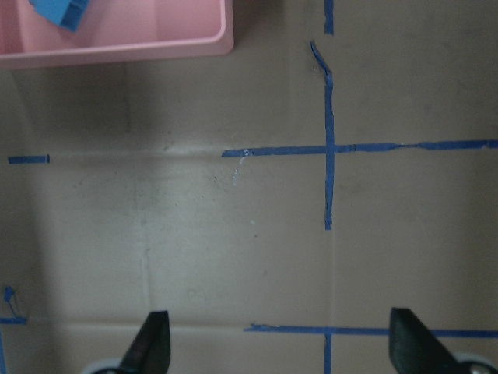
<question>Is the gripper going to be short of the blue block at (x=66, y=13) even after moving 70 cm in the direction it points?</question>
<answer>no</answer>
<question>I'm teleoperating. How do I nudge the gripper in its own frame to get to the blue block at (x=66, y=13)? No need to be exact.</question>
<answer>left 0.23 m, then up 0.23 m, then forward 0.28 m</answer>
